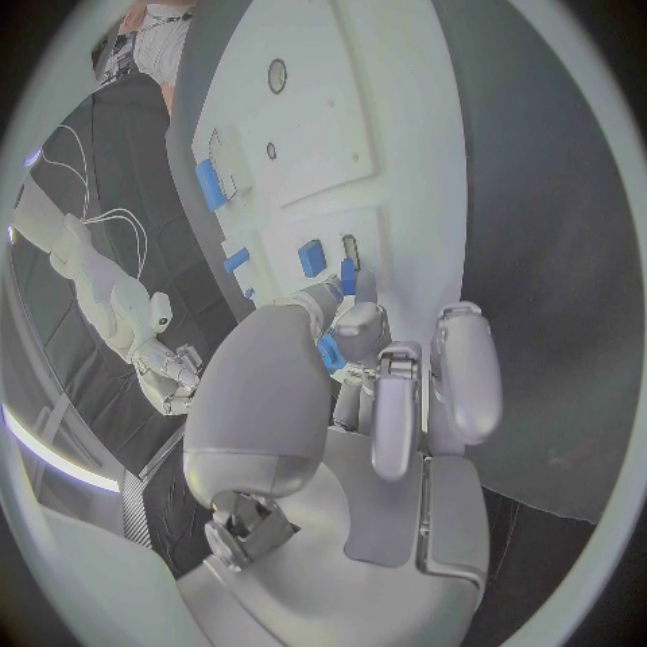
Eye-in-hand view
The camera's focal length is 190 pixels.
Check whether the camera can see a small blue peg. Write 1 for yes and 0 for no.
=> 1
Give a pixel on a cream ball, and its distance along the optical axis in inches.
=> not in frame
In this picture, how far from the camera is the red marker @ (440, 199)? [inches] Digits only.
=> not in frame
